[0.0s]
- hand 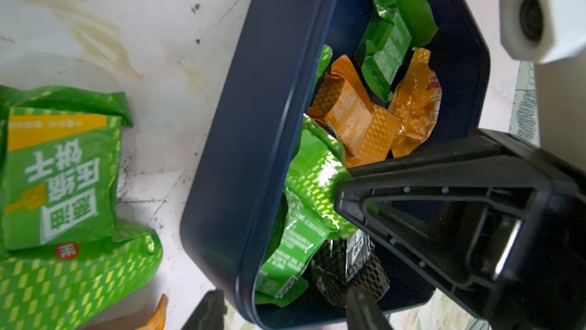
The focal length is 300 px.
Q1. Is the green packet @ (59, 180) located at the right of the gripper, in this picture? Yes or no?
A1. no

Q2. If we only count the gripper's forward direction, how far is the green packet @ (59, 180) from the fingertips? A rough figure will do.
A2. 2 centimeters

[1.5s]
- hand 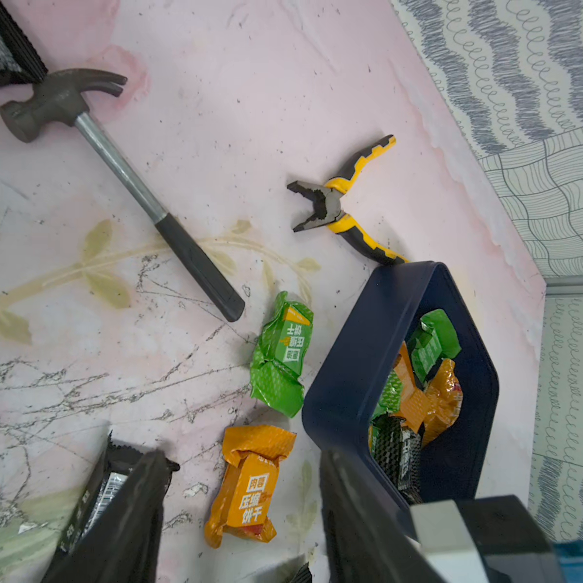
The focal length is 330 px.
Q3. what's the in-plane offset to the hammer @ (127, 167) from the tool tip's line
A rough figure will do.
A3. 7 centimeters to the left / 6 centimeters up

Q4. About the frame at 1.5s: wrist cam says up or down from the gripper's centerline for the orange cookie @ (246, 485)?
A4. down

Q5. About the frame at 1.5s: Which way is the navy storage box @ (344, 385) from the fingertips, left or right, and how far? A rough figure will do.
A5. 8 centimeters to the right

